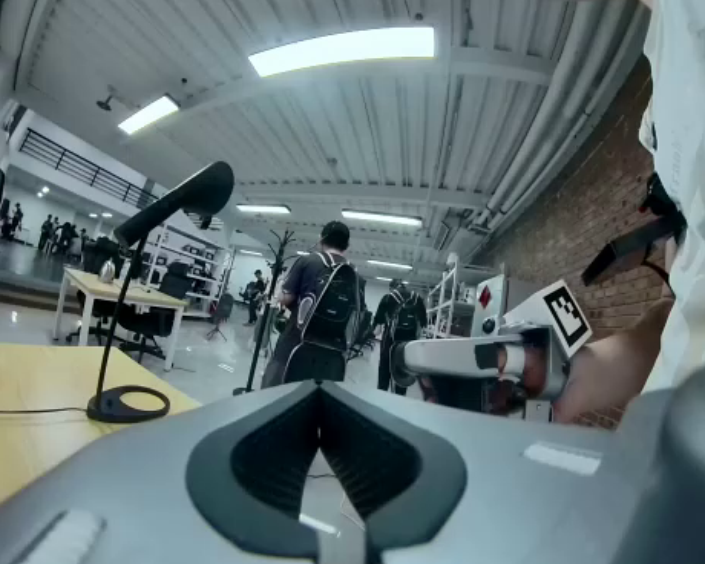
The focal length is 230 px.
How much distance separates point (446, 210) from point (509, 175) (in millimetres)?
1652

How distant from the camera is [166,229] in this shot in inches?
132.59

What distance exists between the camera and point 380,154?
2526 mm

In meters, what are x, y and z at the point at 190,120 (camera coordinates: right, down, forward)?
(-1.954, -2.030, 2.055)

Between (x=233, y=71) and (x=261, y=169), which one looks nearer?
(x=233, y=71)

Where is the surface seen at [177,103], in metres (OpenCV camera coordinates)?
(-1.567, -1.664, 1.405)

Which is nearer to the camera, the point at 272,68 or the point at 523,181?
the point at 272,68

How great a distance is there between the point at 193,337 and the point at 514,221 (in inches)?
198.60

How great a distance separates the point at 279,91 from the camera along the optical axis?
170.8 cm

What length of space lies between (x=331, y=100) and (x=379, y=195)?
5.159 feet

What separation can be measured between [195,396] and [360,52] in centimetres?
293.9

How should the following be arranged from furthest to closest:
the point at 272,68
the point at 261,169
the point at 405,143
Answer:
1. the point at 261,169
2. the point at 405,143
3. the point at 272,68

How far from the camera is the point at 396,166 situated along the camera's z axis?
2.720 metres

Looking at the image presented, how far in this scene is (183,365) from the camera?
7.126 feet

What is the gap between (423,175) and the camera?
2.797m

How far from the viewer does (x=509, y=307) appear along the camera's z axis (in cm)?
153.8

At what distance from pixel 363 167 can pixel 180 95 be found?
2.401m

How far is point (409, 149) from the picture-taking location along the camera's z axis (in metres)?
2.357

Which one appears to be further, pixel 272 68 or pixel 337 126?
pixel 337 126

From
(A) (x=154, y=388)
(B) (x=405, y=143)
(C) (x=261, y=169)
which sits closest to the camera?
(A) (x=154, y=388)

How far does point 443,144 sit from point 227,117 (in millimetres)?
2443

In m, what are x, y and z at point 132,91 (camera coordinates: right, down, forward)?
(-2.405, -2.177, 1.390)

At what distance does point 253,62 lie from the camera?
1086mm
